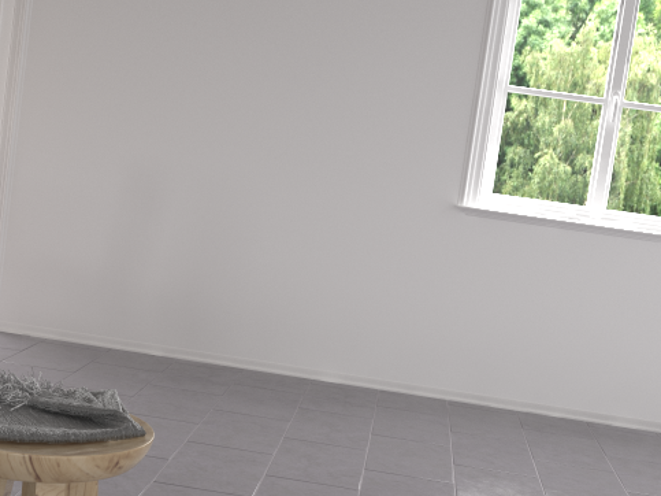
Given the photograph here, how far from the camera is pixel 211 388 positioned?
16.2 ft

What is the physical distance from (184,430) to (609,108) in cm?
245

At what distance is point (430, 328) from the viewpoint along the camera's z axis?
5.36 meters

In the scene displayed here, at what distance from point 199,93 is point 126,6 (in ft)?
1.64

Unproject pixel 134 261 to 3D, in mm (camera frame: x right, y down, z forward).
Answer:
(-878, 59, 5433)

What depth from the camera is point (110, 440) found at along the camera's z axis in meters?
2.23

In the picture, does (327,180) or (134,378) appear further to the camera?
(327,180)

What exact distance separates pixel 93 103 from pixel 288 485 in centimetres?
235

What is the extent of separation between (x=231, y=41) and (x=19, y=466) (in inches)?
138

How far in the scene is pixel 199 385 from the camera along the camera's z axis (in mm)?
4951

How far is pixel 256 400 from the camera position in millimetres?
4824

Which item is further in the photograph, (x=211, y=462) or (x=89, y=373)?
(x=89, y=373)

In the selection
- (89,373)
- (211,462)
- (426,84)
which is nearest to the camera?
(211,462)

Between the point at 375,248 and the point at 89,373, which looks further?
the point at 375,248

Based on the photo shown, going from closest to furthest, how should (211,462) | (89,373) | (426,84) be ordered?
(211,462)
(89,373)
(426,84)

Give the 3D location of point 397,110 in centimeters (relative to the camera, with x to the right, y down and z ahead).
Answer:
(29, -60, 529)

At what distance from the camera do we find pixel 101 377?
485cm

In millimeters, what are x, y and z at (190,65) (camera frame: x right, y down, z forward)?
(-615, -804, 5346)

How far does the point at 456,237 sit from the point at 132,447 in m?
3.29

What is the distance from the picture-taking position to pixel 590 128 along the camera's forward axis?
5438mm

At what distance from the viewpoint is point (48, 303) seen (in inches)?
216

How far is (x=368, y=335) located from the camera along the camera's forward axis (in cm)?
538

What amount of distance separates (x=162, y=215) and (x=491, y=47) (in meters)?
1.62
